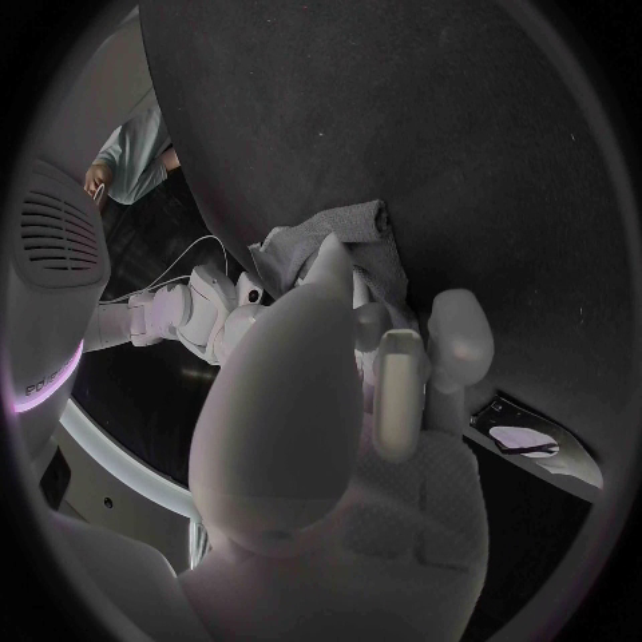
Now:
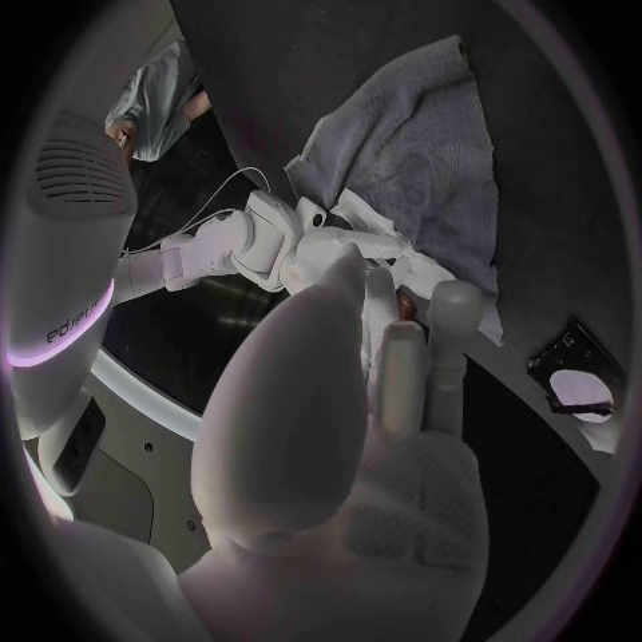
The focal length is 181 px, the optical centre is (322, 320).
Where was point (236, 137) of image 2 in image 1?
[206, 207]
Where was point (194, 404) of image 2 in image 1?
[154, 460]
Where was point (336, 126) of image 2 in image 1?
[288, 237]
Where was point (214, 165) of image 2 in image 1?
[186, 217]
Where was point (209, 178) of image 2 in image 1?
[180, 229]
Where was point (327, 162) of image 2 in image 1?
[283, 257]
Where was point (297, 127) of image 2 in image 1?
[258, 223]
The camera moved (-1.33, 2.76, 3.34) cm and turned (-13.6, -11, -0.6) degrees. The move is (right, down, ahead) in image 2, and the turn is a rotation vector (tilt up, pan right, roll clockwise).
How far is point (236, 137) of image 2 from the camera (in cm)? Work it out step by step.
In image 1: (206, 207)
Lens distortion: too large to triangulate
Estimated depth ≈ 27.8 cm
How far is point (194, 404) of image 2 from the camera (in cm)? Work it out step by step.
In image 1: (154, 460)
Lens distortion: too large to triangulate
Estimated depth ≈ 120.9 cm
